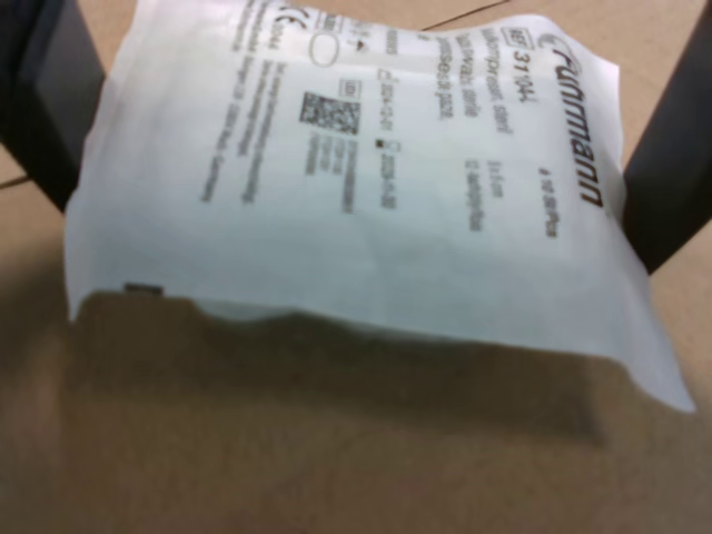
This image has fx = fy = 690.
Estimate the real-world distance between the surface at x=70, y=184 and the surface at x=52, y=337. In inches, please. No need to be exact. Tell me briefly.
It comes to 1 inch.
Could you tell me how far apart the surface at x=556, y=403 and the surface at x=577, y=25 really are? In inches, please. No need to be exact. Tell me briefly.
My estimate is 4 inches.
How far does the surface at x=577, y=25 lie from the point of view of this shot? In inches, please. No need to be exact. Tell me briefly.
Close to 7 inches.
